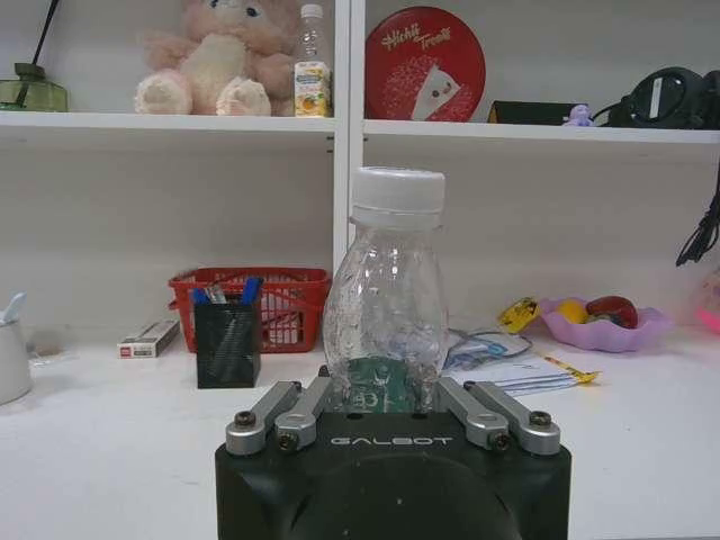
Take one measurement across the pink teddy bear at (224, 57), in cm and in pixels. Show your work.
True size ~ 21.5 cm
Edge pixels: (147, 57), (291, 57)
Size in pixels = 291 - 147 = 144 px
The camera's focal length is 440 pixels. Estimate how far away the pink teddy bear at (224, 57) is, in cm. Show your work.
Depth = focal length * true size / size in pixels = 440 * 21.5 / 144 = 65.7 cm
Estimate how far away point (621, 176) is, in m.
0.817
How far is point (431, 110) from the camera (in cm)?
70.6
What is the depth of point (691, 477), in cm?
37.1
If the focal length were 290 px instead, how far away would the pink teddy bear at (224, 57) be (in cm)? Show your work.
Depth = focal length * true size / size in pixels = 290 * 21.5 / 144 = 43.3 cm
